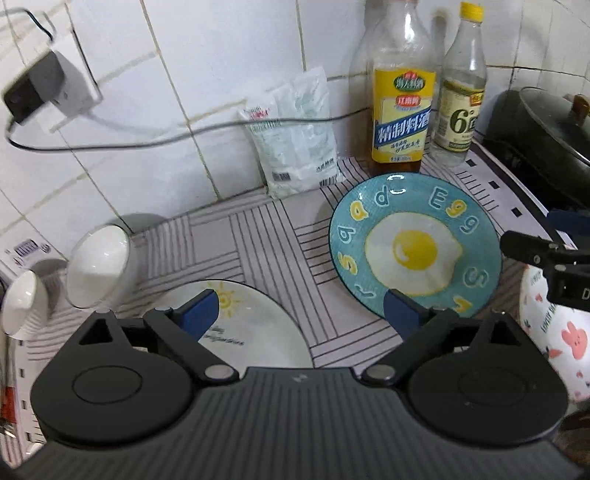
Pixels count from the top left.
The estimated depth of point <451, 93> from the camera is 11.3 inches.
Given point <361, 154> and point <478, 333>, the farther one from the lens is point <361, 154>.
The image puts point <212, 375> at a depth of 2.3 inches.
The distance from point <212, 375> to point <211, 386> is 0.1 inches.
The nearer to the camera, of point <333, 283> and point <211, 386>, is point <211, 386>.
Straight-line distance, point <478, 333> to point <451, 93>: 13.1 inches.
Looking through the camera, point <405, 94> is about 10.3 inches away.
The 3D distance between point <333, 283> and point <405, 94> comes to 8.7 inches.
